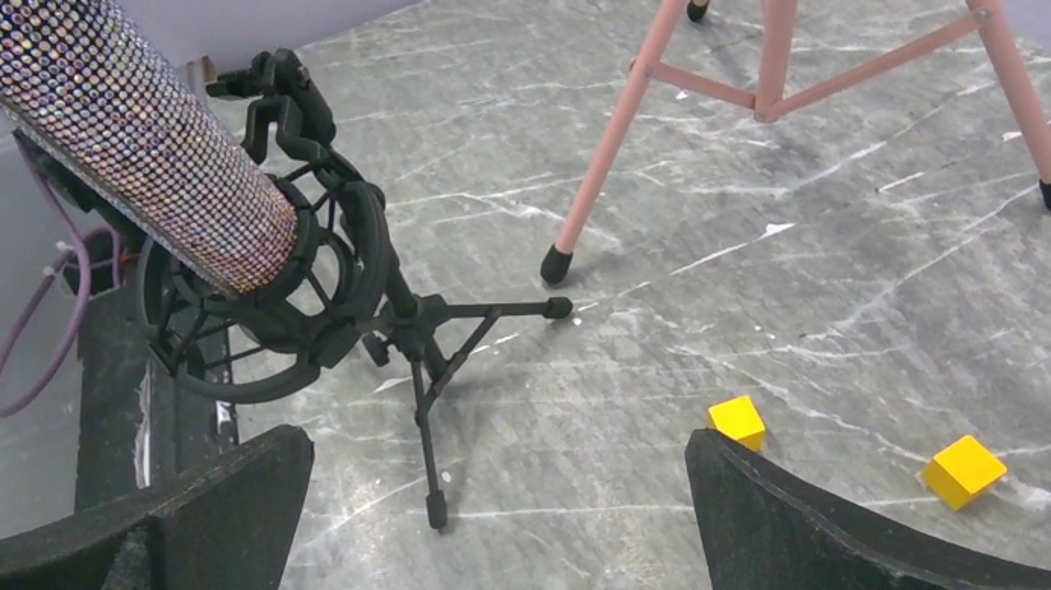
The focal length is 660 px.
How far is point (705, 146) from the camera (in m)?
0.543
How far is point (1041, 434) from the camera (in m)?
0.366
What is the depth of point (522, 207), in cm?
54.3
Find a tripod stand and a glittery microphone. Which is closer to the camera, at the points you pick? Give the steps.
Tripod stand: at (316, 337), depth ≈ 22.5 cm
Glittery microphone: at (53, 56), depth ≈ 14.9 cm
Comparison: 14.9 < 22.5
Answer: glittery microphone
